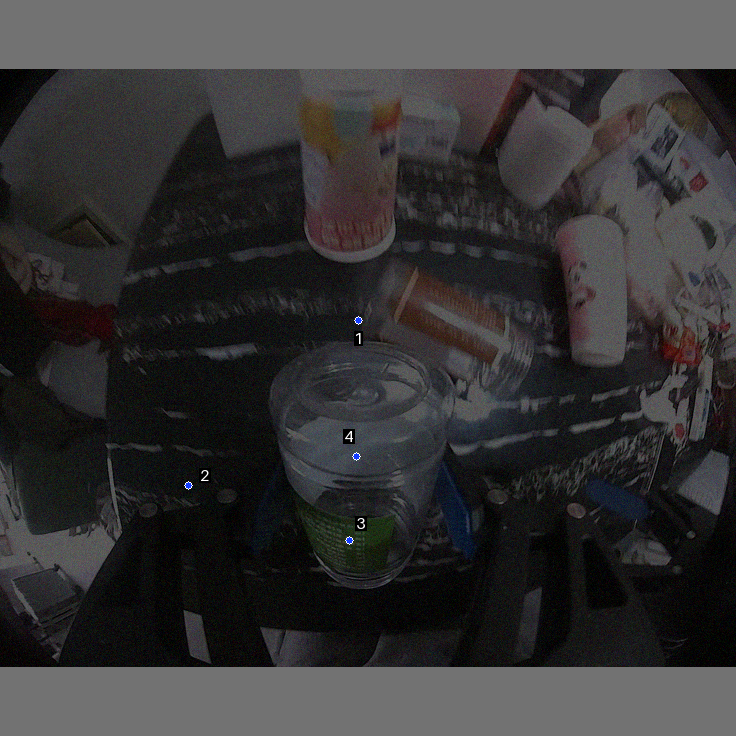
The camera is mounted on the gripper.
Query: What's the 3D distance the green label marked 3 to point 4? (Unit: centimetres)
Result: 3.7
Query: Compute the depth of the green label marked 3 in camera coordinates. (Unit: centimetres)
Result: 8.3
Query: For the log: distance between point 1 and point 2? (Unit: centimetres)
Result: 21.7
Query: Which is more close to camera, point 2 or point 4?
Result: point 4
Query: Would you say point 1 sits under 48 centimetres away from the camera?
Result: Yes.
